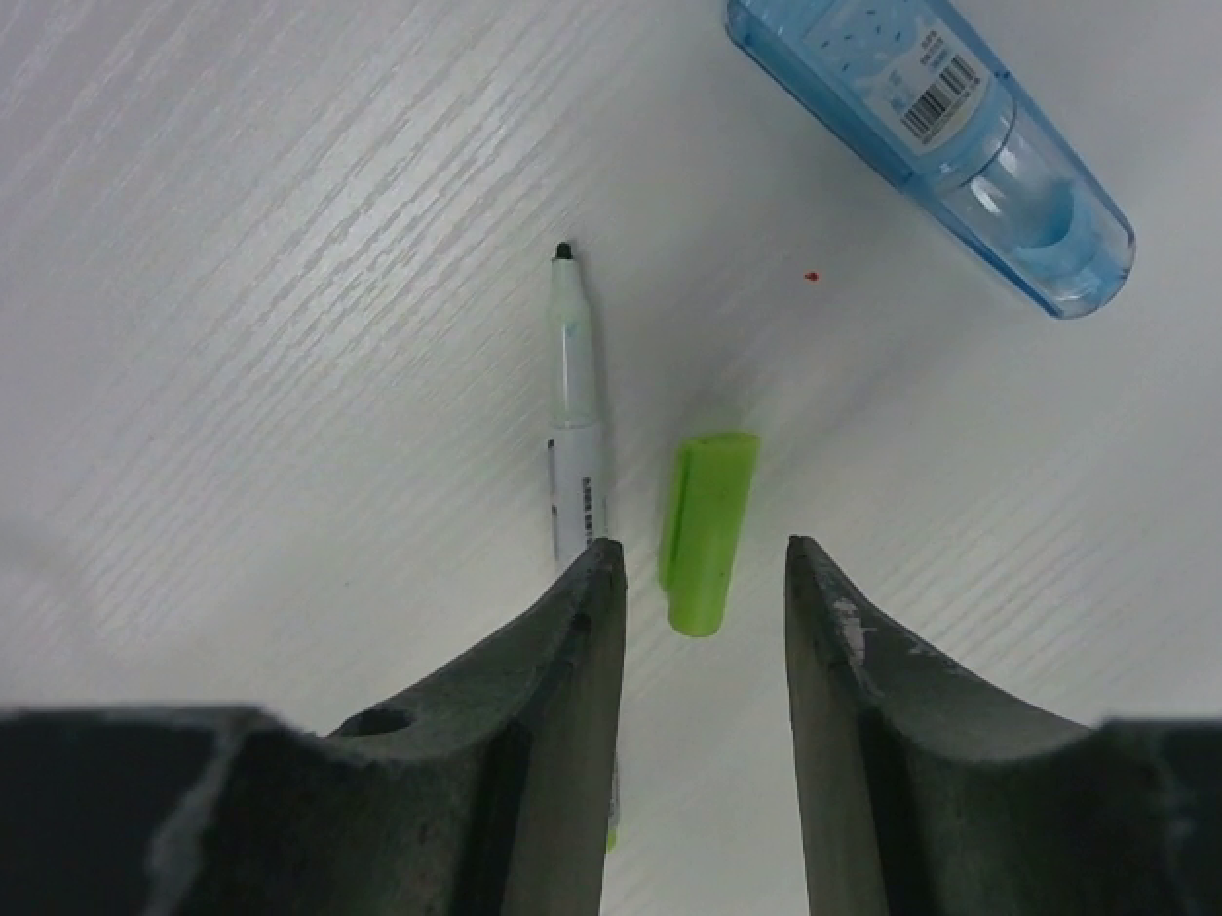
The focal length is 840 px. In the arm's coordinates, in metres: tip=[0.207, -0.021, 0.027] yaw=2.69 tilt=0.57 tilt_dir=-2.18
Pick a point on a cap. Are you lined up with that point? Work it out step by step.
Cap: pixel (716, 458)
Spot straight below the gripper: (697, 526)
Gap right in the image ≈ 0.003 m
Gap up in the image ≈ 0.014 m
Image right, in the arm's axes = (cos(yaw), sin(yaw)) = (cos(2.69), sin(2.69)) = (-0.900, 0.436)
Image up, in the arm's axes = (-sin(yaw), cos(yaw)) = (-0.436, -0.900)
Move = gap right * image right + gap up * image up = 0.003 * (-0.900, 0.436) + 0.014 * (-0.436, -0.900) = (-0.009, -0.011) m
Goal = tip + move = (0.207, -0.021) + (-0.009, -0.011) = (0.198, -0.032) m
Distance to move = sqrt((-0.009)^2 + (-0.011)^2) = 0.014 m
Lined up (within 0.02 m)? 0.014 < 0.02, so yes
